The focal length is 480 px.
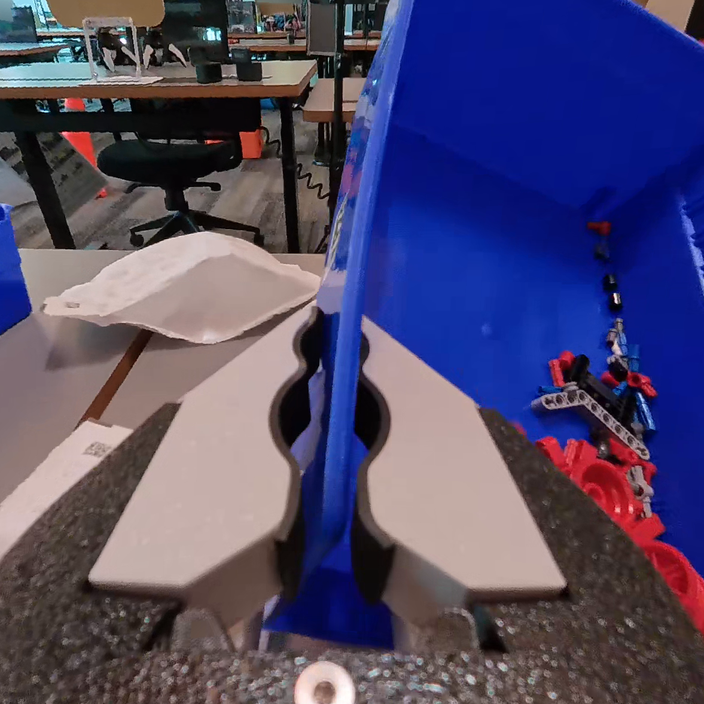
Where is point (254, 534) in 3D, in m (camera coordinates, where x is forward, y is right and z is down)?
(0.069, -0.015, 0.027)

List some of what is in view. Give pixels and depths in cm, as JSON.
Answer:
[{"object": "crumpled white bag", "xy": [183, 287], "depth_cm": 40.2}, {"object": "grey perforated beam", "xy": [602, 414], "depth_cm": 23.5}, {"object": "blue bin", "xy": [531, 138], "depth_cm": 30.3}]

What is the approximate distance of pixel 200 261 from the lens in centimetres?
42.4

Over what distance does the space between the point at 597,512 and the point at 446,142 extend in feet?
0.918

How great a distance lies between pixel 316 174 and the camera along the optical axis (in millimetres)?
3525

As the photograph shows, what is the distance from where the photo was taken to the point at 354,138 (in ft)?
0.697

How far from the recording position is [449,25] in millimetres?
263

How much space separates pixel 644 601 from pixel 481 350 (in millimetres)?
182

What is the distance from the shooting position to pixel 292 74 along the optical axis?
1636mm

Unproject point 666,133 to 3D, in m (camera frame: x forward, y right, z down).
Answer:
(0.294, 0.181, -0.126)

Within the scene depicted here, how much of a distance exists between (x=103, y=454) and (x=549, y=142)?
31.5 centimetres

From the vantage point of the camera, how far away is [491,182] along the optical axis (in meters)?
0.313

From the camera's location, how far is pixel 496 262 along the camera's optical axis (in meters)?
0.278

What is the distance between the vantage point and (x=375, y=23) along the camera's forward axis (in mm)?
4395
